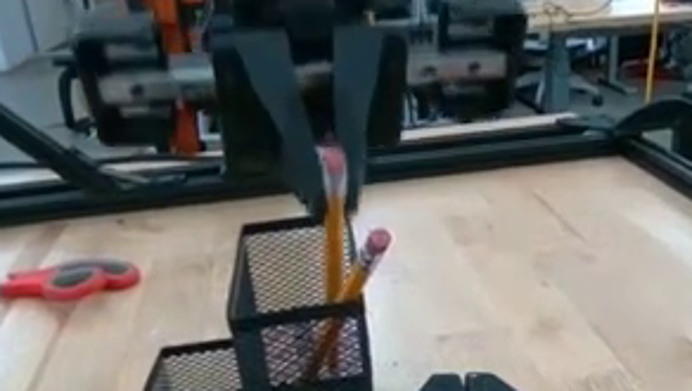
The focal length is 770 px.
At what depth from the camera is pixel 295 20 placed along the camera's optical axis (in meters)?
0.320

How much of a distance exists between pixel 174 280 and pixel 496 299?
238 millimetres

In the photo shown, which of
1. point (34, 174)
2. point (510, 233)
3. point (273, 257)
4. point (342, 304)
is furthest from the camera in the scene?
point (34, 174)

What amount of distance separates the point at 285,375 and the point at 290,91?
114mm

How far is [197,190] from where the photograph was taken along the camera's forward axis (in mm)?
735

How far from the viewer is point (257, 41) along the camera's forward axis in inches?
12.03

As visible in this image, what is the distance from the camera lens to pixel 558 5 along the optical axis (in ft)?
8.204

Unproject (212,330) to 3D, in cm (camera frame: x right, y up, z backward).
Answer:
(-8.6, -8.8, -49.3)

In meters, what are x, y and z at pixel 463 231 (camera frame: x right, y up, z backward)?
(0.095, -0.029, -0.616)

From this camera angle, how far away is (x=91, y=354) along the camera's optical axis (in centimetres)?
47.8

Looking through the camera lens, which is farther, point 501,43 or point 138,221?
point 138,221

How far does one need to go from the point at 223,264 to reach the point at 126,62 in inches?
11.94

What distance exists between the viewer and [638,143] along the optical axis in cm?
74.5

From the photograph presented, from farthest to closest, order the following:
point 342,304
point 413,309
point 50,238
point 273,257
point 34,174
point 34,174
point 50,238
point 413,309
point 273,257
point 342,304

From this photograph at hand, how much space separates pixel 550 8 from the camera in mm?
2467

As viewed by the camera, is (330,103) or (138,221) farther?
(138,221)

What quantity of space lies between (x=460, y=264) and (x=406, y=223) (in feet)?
0.303

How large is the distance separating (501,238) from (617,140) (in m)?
0.243

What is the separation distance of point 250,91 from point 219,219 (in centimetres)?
40.5

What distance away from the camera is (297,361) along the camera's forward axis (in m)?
0.308

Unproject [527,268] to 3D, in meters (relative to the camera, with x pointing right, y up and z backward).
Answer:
(0.129, -0.053, -0.538)

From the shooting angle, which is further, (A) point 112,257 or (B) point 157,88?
(A) point 112,257

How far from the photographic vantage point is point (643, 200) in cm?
64.1
